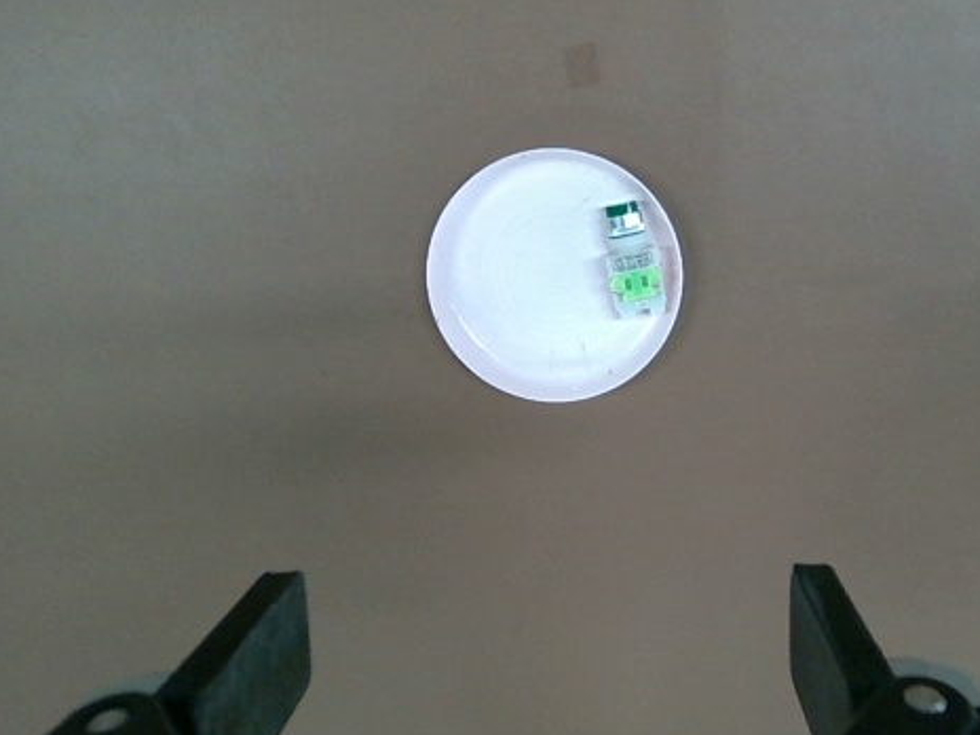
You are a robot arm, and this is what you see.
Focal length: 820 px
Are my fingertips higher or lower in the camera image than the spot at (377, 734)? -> higher
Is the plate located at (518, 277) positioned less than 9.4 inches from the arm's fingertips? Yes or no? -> no
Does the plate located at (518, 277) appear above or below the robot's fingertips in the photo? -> above
